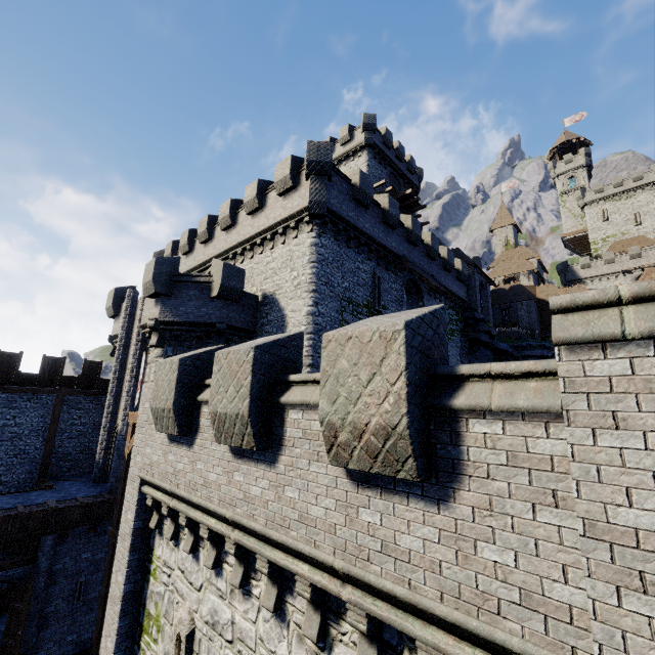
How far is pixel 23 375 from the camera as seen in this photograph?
19.4m

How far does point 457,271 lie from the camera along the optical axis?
29.2 m

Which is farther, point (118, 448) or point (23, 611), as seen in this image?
point (118, 448)

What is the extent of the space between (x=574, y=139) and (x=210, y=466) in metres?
87.5

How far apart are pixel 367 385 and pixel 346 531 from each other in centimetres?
209

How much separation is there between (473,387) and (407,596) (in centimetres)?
244

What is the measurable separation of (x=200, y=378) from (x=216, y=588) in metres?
4.45

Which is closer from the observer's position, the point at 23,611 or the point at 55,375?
the point at 23,611

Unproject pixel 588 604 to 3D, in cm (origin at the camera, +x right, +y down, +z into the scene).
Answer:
(216, 228, 270)

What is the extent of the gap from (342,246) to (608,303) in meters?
15.5

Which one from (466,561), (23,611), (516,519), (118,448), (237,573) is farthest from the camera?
(118,448)

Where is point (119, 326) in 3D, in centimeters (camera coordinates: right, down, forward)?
(-1309, -3, 2058)

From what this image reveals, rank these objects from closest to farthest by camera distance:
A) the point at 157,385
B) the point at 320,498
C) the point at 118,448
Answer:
1. the point at 320,498
2. the point at 157,385
3. the point at 118,448

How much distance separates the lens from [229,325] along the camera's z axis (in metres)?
17.1

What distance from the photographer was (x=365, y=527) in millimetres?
4223

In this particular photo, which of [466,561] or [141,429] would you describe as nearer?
[466,561]

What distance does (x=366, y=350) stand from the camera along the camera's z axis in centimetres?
412

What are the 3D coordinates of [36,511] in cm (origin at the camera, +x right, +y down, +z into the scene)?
(-1177, 743, 1324)

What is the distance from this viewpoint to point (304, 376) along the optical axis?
18.3ft

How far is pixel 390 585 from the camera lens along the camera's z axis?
3812 millimetres

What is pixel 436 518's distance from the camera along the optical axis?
144 inches

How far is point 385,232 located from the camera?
20.8 metres

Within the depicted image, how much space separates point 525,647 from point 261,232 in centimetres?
1919
